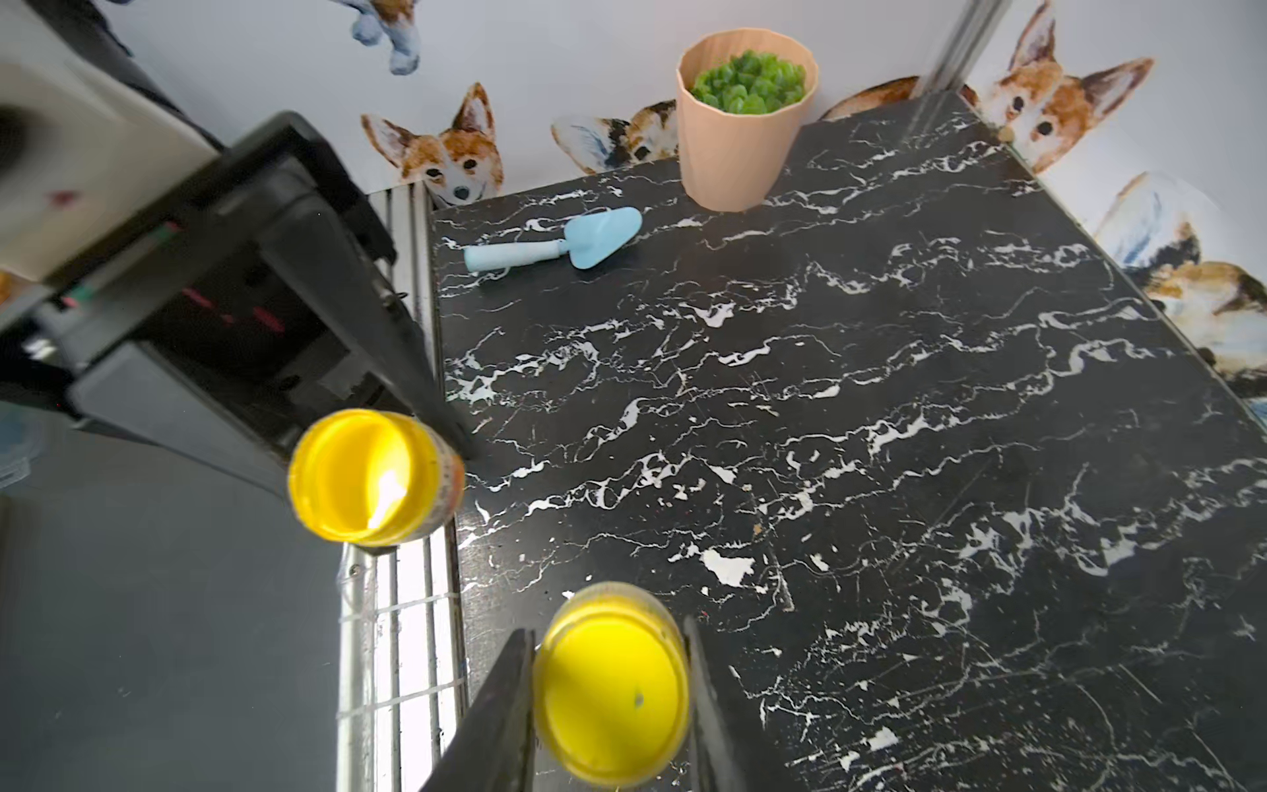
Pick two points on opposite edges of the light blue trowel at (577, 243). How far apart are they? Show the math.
Real size ≈ 18.5 cm
Opposite edges: (477, 271), (640, 227)
Apparent size = √((640 − 477)² + (271 − 227)²) = 169 px
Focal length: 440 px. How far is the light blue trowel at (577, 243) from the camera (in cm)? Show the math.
Distance = focal length × real size / apparent size = 440 × 18.5 / 169 = 48.2 cm
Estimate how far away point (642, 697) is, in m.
0.083
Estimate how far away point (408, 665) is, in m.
0.350
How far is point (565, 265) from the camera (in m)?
0.503
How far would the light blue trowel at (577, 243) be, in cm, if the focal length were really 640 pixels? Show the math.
Distance = focal length × real size / apparent size = 640 × 18.5 / 169 = 70.1 cm
